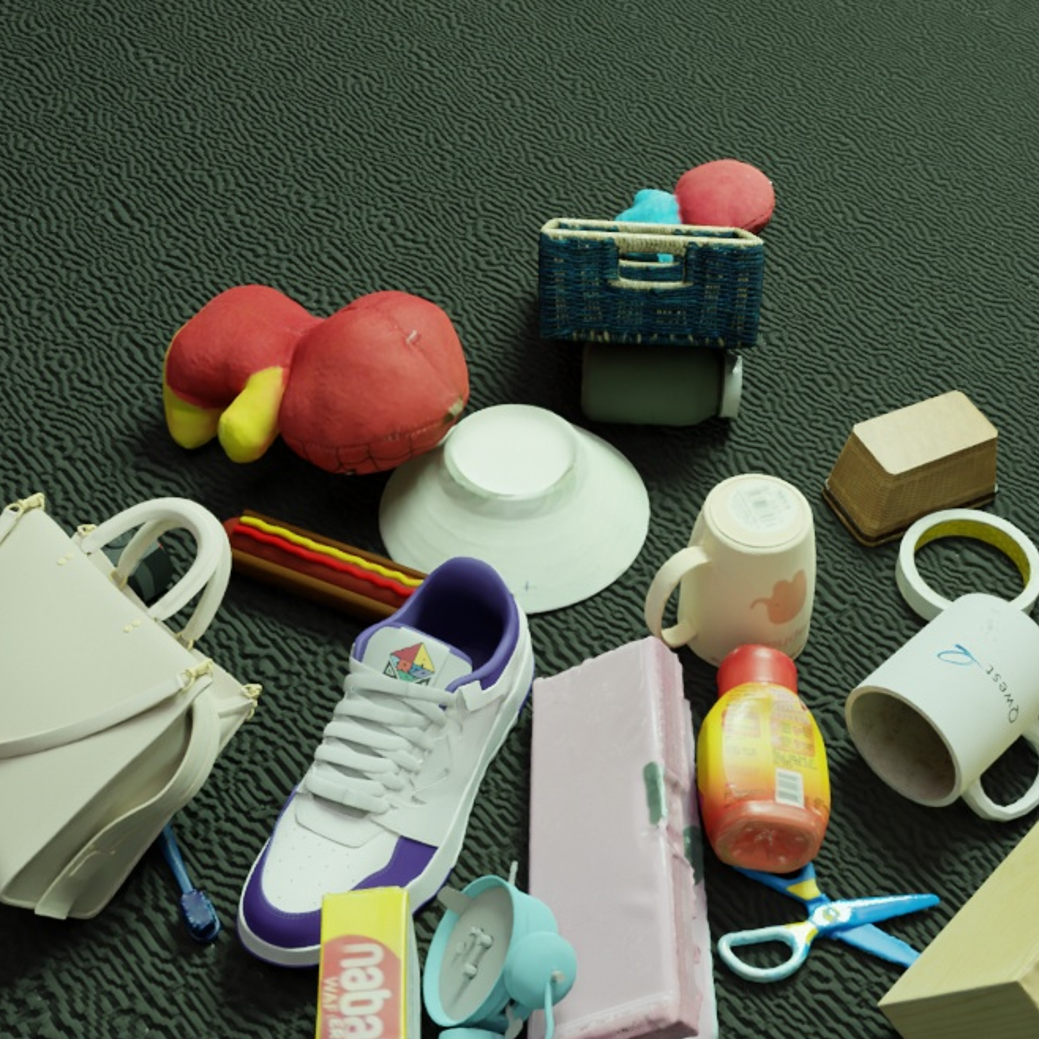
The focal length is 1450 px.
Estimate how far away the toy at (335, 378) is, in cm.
92.9
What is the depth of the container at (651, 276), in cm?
99.8
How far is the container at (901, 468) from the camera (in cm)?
97.3
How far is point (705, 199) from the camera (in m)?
1.104
